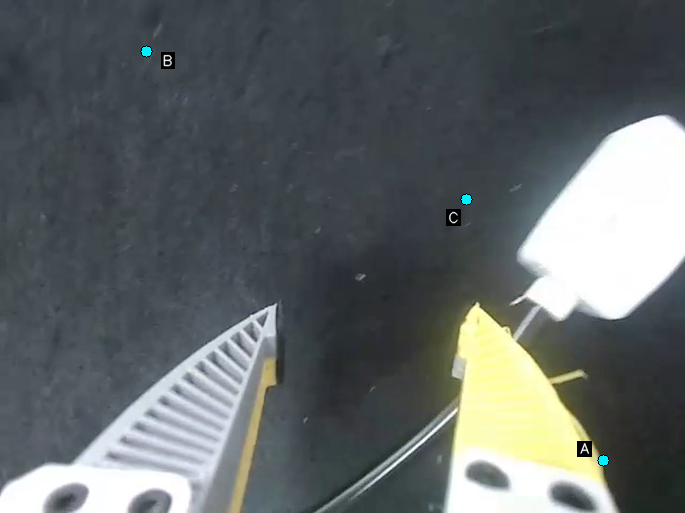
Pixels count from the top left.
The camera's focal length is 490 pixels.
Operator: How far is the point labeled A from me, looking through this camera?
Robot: The range from the camera to the point labeled A is 13.8 cm.
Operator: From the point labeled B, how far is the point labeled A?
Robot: Measured point to point, the point labeled B and the point labeled A are 17.6 cm apart.
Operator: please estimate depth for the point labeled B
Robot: From where the picture was taken, the point labeled B is about 14.3 cm away.
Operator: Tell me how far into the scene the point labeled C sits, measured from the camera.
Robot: Judging by eye, the point labeled C is 14.0 cm from the camera.
